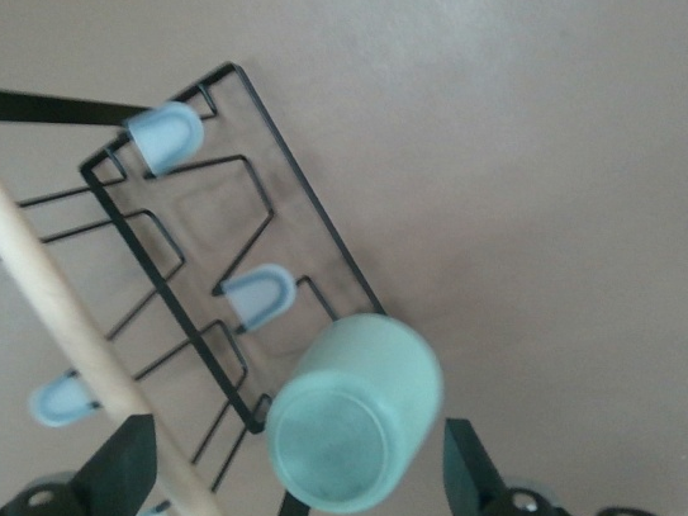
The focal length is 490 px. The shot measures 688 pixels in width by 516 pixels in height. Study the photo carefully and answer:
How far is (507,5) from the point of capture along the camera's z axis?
11.10 inches

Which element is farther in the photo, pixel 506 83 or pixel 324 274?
pixel 324 274

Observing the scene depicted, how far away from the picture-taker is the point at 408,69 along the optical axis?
29.7cm

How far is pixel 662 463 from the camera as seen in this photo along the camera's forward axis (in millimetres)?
341

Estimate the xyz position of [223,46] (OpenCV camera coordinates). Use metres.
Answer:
(-0.076, -0.134, 0.305)

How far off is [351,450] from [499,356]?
17.0cm

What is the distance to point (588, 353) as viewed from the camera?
1.074 feet

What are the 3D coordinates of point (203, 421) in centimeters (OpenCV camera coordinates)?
(-10.8, 12.5, 37.5)

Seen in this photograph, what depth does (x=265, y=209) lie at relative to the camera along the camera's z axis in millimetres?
328

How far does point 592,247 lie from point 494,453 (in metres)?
0.16

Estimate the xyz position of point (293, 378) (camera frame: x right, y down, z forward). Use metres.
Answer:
(-0.022, 0.053, 0.218)

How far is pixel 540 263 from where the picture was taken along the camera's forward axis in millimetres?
316

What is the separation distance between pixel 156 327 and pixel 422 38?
10.62 inches

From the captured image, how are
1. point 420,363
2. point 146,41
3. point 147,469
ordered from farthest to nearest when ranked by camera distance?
1. point 146,41
2. point 420,363
3. point 147,469

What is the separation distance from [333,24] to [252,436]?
0.969ft

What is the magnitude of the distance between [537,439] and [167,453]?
26.7 cm

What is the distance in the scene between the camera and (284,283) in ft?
0.60

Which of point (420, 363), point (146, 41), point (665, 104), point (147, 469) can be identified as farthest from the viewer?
point (146, 41)

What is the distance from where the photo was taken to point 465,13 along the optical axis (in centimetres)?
28.5

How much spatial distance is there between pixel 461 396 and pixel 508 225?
0.406ft

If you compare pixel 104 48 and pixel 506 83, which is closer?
pixel 506 83

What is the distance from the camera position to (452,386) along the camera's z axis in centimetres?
34.4
